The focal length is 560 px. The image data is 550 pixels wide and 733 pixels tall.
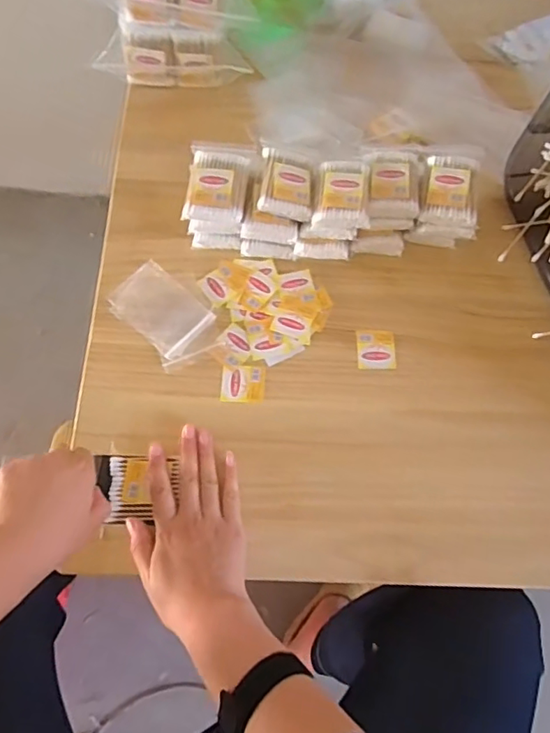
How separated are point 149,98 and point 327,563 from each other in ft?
1.911

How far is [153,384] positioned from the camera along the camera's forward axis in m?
0.567

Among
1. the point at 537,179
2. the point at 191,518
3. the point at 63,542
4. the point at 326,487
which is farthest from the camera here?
the point at 537,179

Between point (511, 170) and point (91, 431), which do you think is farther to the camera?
point (511, 170)

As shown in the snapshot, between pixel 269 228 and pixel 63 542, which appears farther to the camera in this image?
pixel 269 228

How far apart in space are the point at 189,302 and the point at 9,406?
0.682 metres

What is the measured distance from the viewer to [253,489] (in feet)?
1.732

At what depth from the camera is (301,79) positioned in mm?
679

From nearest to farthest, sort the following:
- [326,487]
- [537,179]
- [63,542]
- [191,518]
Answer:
[63,542]
[191,518]
[326,487]
[537,179]

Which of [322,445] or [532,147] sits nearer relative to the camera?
[322,445]

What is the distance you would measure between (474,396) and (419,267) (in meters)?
0.158

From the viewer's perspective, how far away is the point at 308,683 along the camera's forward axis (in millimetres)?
376

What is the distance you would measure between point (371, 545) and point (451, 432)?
14.3 centimetres

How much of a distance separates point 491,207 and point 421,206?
0.126 meters

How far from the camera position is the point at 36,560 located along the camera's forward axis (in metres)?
0.412

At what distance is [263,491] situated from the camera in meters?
0.530

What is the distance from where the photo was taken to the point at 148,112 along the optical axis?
0.695 m

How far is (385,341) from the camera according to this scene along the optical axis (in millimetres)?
585

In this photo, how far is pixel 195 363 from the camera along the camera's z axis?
57.6cm

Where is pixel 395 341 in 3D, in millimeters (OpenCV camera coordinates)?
(127, -27, 591)

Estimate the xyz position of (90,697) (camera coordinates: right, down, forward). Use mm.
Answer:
(-296, 530, 897)

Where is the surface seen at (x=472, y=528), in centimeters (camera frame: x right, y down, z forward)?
(19.1, 15.6, 54.1)

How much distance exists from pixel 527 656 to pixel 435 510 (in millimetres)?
157
